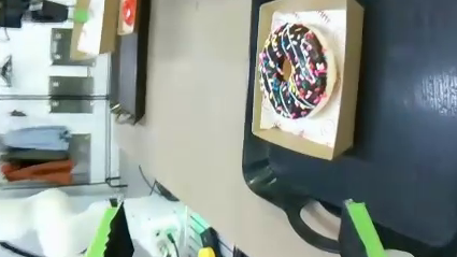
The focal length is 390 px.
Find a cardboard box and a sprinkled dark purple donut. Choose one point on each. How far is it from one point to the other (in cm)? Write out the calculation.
Cardboard box: at (324, 0), depth ~ 32.6 cm
Sprinkled dark purple donut: at (297, 96), depth ~ 35.4 cm
Gap in the image plane ~ 8.6 cm
Depth gap = 35.4 - 32.6 = 2.8 cm
Total distance = sqrt(gap in the image plane**2 + depth gap**2) = sqrt(8.6**2 + 2.8**2) = 9.0 cm
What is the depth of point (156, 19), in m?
0.82
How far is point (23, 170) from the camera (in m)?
4.03
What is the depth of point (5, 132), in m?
3.95
